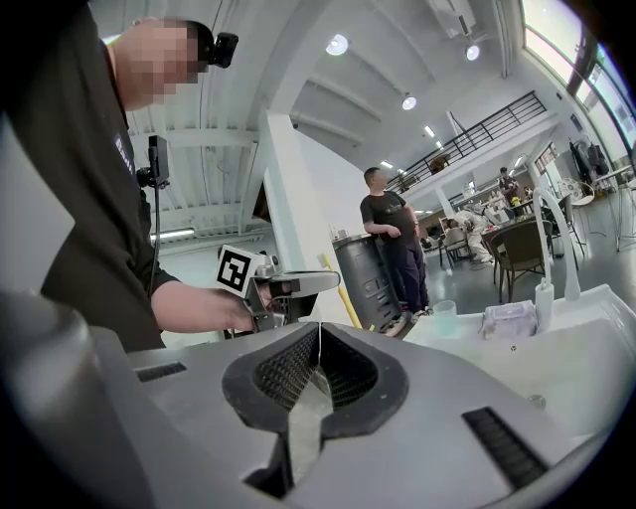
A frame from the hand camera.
Looking through the camera, point (415, 299) is about 3.9 ft away.
Point (306, 286) has a depth from the camera of 0.7 ft.
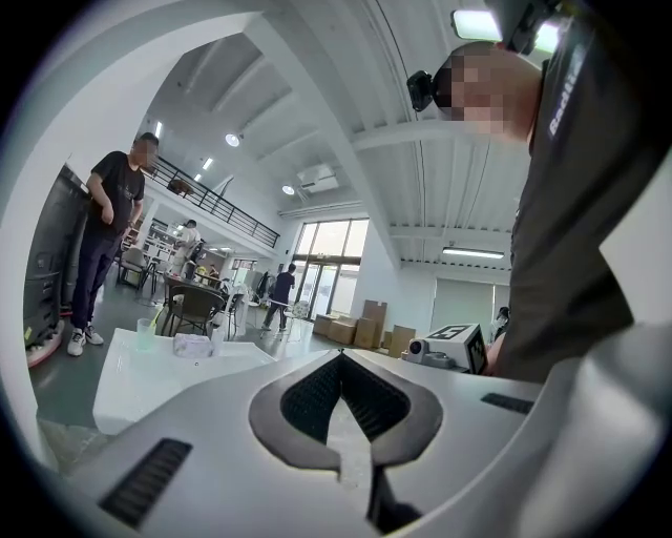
Looking through the camera, point (260, 329) is about 9.7 ft away.
Point (421, 202) has a depth from the camera of 6.8 ft.
